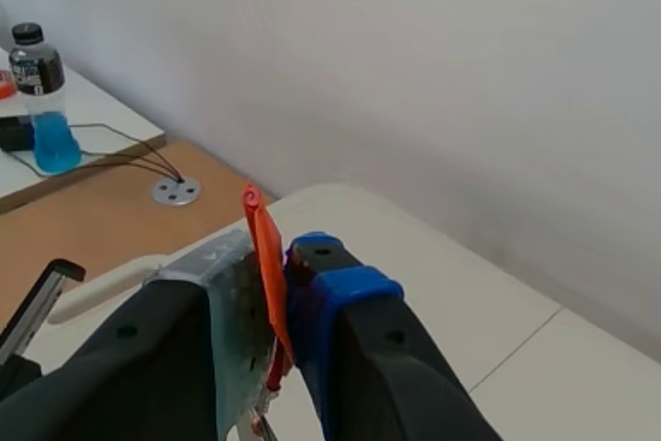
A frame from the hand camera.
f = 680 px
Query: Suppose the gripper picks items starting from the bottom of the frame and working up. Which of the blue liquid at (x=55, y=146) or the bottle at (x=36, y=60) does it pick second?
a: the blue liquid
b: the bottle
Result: b
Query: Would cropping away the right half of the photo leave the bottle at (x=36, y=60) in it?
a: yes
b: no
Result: a
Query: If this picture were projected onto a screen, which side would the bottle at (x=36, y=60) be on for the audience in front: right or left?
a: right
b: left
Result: b
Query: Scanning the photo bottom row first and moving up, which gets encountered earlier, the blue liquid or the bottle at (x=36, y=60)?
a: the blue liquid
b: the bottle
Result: a
